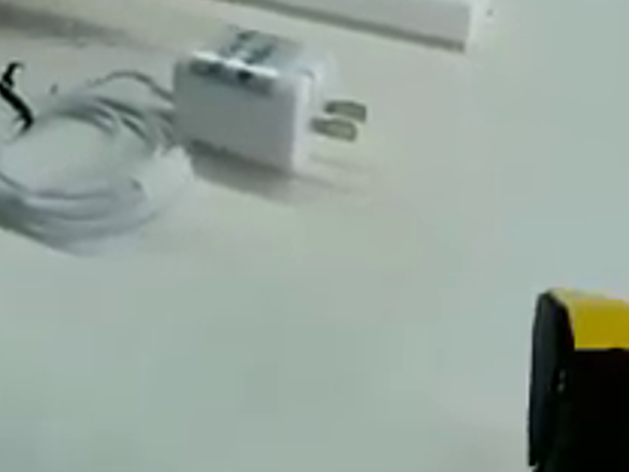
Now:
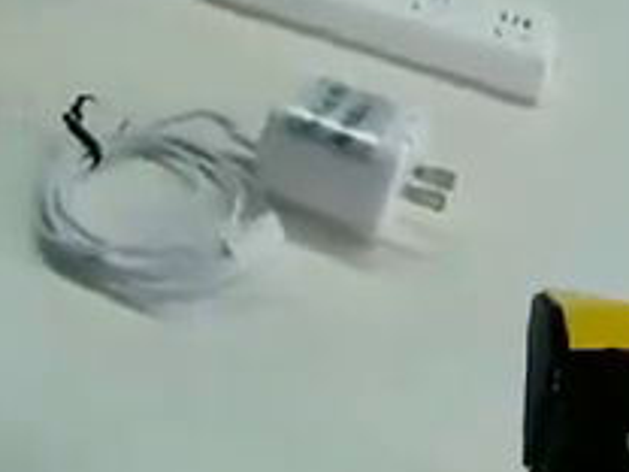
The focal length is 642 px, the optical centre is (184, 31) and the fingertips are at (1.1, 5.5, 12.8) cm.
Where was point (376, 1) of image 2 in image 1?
out of view
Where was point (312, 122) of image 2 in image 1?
[218, 63]
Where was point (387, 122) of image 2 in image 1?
[290, 59]
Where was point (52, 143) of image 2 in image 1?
out of view
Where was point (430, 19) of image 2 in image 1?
out of view
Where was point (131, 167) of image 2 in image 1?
[62, 127]
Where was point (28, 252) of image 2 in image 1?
out of view
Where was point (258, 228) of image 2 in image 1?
[165, 163]
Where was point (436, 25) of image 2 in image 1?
out of view
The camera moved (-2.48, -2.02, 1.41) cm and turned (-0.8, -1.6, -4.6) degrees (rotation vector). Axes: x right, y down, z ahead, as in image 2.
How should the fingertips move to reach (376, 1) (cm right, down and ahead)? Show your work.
Same point in image 1: out of view, so can't triangulate
Depth ≈ 32.5 cm
Right of the camera ≈ 10.1 cm
Down from the camera ≈ -1.6 cm
From the fingertips = (right, down, depth) − fingertips = (10.1, -1.6, 32.5) − (1.1, 5.5, 12.8) = (9.0, -7.1, 19.7) cm
Between the fingers? no
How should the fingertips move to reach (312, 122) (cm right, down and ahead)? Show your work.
Same point in image 1: (218, 63)
Lens distortion: small
With the camera's turn undone = (218, 63) rotated by (0.8, 1.6, 4.6) degrees = (234, 57)
Disparity in x = 234 − 312 = -78 px
Pixels from centre = 234 − 184 = 50 px
Depth = (focal length × move right − pixels from centre × move ahead) / disparity = (642 × (-2.48) − 50 × 1.41) / (-78) = (-1592.16 − 70.5) / (-78) = -1662.66 / (-78) = 21.3 cm
Right of the camera ≈ 4.4 cm
Down from the camera ≈ 3.1 cm
From the fingertips = (right, down, depth) − fingertips = (4.4, 3.1, 21.3) − (1.1, 5.5, 12.8) = (3.3, -2.4, 8.5) cm
Between the fingers? no
